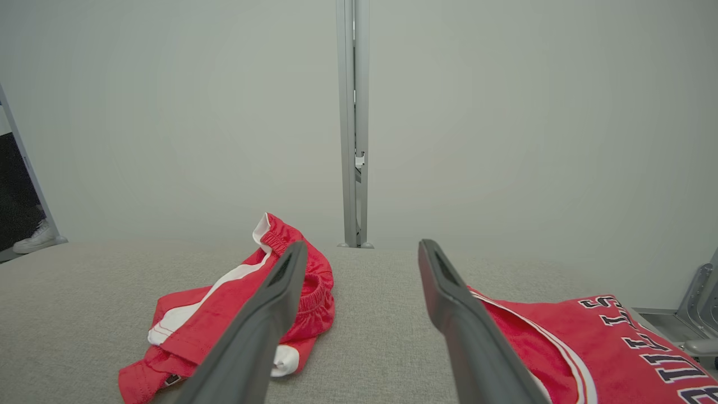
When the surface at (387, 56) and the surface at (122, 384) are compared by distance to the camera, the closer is the surface at (122, 384).
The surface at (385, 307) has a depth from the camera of 0.333 meters.
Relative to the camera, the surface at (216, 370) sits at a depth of 0.061 meters.
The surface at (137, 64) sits 0.682 meters from the camera.
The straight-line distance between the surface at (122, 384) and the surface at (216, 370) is 0.245 meters.
